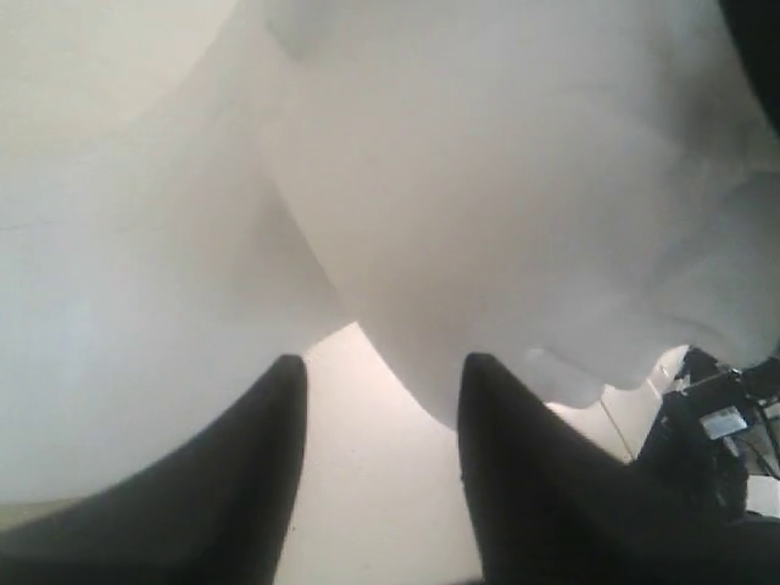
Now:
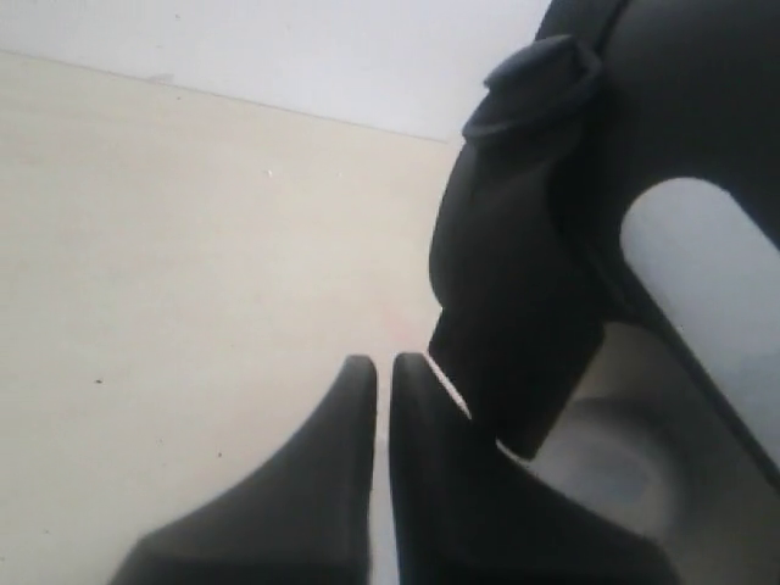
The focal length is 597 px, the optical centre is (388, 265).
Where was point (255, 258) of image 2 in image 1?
[75, 20]
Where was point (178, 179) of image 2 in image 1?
out of view
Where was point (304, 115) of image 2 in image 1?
out of view
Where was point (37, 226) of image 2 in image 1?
out of view
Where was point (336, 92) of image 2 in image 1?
out of view
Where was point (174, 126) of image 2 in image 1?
out of view
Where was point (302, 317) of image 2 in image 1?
[130, 91]
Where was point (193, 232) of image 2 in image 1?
out of view
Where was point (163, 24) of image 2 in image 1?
out of view
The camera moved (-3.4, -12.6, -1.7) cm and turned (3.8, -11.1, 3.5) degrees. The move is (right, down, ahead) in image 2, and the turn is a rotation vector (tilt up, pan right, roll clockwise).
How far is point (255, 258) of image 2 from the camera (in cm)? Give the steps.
Match in image 1: (75, 20)
Lens distortion: small
Without the rotation = (75, 20) rotated by (-3.8, 11.1, -3.5) degrees = (204, 96)
Parallax in y = 96 - 258 = -162 px
Pixels from centre = 96 - 265 = -169 px
Depth = (focal length × move down - pixels from centre × move ahead) / parallax = (597 × (-12.6) - (-169) × (-1.7)) / (-162) = (-7522.2 - 287.3) / (-162) = -7809.5 / (-162) = 48.2 cm
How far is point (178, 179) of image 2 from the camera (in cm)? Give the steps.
Match in image 1: out of view, so can't triangulate
Depth ≈ 49.7 cm
